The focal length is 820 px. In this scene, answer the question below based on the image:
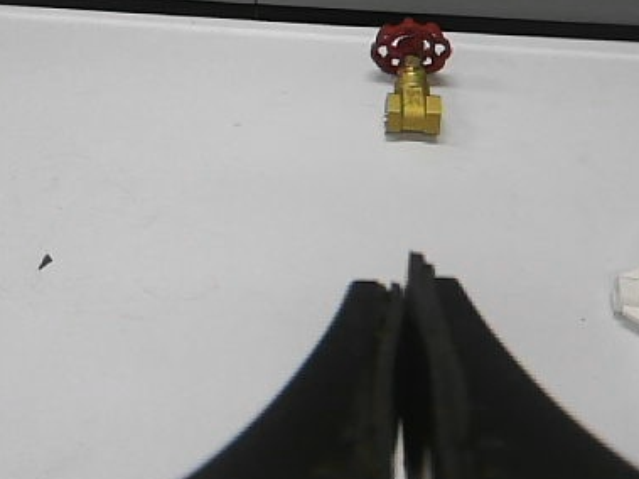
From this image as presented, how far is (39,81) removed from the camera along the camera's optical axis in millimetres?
531

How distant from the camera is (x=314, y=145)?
497mm

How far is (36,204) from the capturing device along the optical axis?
18.08 inches

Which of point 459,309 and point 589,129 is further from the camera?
point 589,129

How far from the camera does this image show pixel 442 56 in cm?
52.5

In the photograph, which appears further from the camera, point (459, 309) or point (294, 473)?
point (459, 309)

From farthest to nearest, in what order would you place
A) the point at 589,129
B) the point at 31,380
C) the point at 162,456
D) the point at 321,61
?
the point at 321,61 > the point at 589,129 > the point at 31,380 > the point at 162,456

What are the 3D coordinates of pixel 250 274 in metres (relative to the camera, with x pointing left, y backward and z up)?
(0.035, -0.429, -0.017)

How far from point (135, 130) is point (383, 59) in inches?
6.36

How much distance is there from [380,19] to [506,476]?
1.803 ft

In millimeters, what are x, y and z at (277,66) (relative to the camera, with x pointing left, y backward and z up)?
(29, -550, 116)

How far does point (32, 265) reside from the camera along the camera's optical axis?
0.432 meters

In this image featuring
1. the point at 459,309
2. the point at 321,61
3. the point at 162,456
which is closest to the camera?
the point at 459,309

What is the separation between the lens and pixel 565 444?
7.8 cm

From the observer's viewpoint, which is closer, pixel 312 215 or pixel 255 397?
pixel 255 397

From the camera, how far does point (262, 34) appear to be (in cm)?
57.4

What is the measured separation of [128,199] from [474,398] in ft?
1.303

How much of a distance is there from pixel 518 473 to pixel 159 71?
502 millimetres

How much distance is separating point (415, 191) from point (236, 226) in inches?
4.05

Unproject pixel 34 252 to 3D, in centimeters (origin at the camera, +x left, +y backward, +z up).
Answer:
(14.2, -43.8, -0.5)

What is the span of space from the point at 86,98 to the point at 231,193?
0.125m

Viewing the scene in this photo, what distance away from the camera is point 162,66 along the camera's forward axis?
0.545 meters

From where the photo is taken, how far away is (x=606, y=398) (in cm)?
38.2
